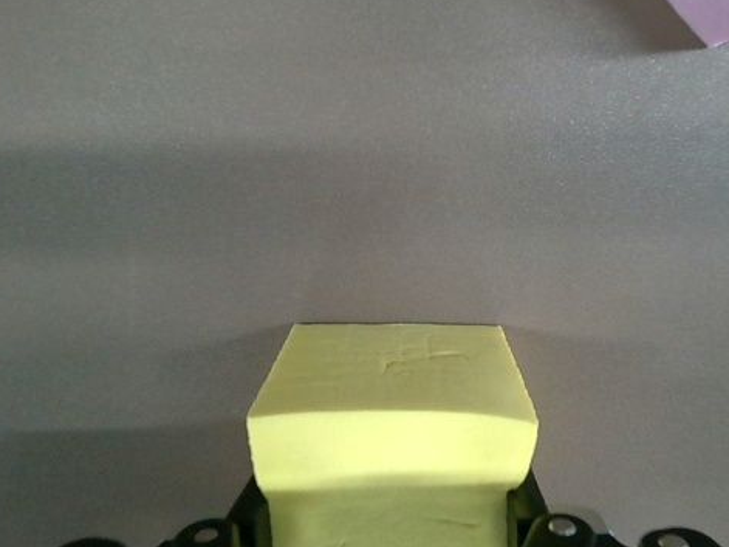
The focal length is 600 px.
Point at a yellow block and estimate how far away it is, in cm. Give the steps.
Location: (392, 433)
Endpoints: (256, 473), (525, 473)
Size in pixels = 525 - 256 = 269 px
True size ≈ 5.7 cm
Distance from the camera = focal length × true size / size in pixels = 600 × 5.7 / 269 = 12.7 cm
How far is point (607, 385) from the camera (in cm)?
18.9
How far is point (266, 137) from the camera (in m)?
0.171
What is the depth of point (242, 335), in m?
0.181
